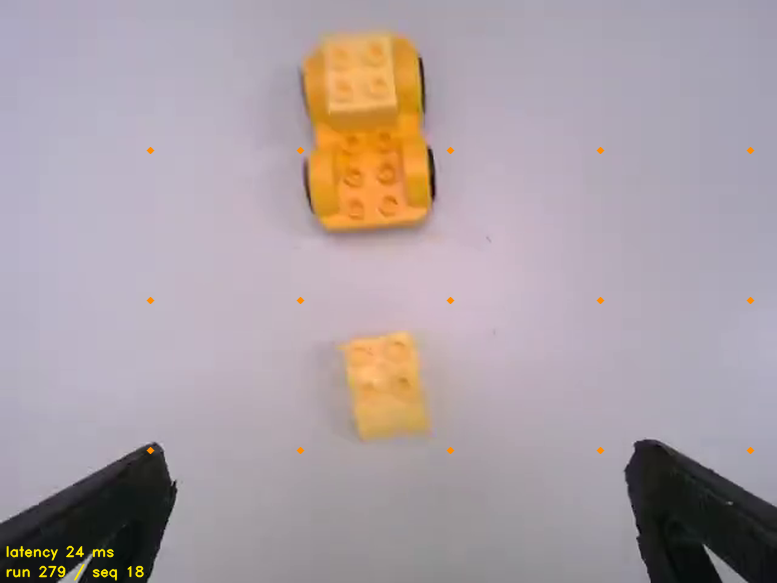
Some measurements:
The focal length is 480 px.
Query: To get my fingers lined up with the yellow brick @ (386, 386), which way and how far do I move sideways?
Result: The off-center distance of the yellow brick @ (386, 386) from the gripper centerline is 0.006 metres left.
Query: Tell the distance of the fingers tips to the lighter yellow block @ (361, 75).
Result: Distance from the fingertips to the lighter yellow block @ (361, 75): 0.182 metres.
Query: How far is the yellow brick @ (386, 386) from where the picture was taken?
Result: The distance from the camera to the yellow brick @ (386, 386) is 0.212 metres.
